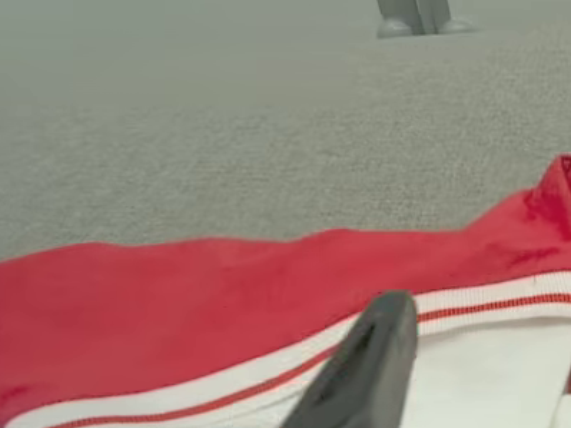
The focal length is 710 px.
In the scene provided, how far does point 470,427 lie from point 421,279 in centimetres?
6.0

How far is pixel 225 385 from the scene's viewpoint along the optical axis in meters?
0.21

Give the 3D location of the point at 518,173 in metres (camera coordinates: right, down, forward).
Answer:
(0.089, -0.016, 0.267)

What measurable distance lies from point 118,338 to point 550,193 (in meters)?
0.14

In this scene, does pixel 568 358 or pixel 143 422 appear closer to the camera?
pixel 568 358

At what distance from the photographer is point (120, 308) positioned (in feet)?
0.85

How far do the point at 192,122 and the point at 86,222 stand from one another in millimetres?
78

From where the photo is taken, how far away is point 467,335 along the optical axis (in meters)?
0.19

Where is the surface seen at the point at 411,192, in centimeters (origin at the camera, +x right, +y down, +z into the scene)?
(4.8, -0.9, 27.8)

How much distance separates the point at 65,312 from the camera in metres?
0.27

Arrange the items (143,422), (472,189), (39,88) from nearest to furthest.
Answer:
1. (143,422)
2. (472,189)
3. (39,88)

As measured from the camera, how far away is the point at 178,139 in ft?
1.22

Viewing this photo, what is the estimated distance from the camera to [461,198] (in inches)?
10.50

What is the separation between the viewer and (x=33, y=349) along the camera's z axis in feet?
0.85

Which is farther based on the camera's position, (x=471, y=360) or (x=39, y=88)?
(x=39, y=88)

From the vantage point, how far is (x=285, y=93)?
0.39 m

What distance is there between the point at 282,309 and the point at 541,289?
0.279 feet

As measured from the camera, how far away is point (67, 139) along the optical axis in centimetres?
41.0

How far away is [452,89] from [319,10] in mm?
469

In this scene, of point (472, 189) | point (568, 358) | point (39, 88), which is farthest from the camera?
point (39, 88)

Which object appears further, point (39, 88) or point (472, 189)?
point (39, 88)

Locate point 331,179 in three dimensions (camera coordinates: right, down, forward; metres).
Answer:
(0.019, -0.014, 0.304)

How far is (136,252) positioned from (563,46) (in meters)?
0.23
